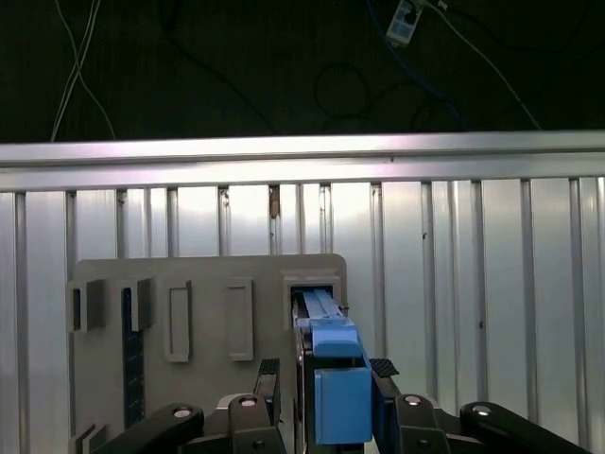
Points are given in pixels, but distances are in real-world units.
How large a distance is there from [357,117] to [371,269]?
922 millimetres

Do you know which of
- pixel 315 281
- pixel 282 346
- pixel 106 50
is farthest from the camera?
pixel 106 50

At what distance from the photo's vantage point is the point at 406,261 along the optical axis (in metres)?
0.294

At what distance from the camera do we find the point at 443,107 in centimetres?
113.2

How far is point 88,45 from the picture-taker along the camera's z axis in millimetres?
1130

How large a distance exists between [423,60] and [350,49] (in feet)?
0.732

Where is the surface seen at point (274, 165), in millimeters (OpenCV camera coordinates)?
(-20, -52, 294)

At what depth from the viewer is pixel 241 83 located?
112.7 cm

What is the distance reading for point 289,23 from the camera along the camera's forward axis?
112.7 cm

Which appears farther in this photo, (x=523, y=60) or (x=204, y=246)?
(x=523, y=60)

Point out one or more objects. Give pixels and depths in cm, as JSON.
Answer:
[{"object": "upright disk", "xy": [338, 392], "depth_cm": 13.0}]

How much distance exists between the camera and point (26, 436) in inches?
11.30

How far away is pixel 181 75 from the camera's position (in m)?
1.128

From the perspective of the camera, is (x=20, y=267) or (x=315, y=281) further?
(x=20, y=267)

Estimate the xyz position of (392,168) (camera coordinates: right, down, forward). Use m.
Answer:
(0.072, -0.049, 0.294)

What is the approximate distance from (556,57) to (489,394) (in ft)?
4.104

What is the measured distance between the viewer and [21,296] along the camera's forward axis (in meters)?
0.289

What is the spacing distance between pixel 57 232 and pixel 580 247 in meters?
0.413
